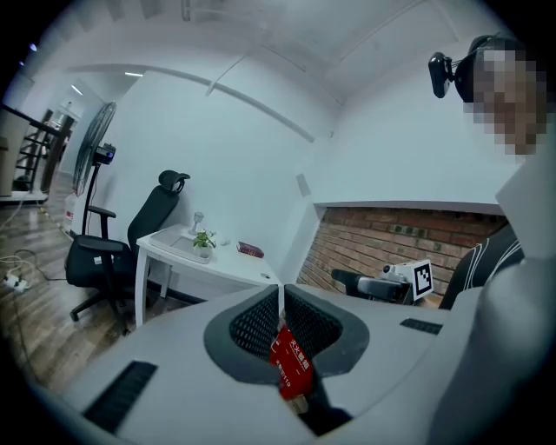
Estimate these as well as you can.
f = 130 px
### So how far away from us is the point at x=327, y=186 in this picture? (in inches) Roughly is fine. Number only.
45

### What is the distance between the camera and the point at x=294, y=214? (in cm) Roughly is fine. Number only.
131

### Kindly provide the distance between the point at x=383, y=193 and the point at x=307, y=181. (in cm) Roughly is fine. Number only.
68

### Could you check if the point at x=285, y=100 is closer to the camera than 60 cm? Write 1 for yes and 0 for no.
0

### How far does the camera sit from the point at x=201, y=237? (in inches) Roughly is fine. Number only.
22

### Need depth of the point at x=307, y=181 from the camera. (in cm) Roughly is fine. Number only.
118

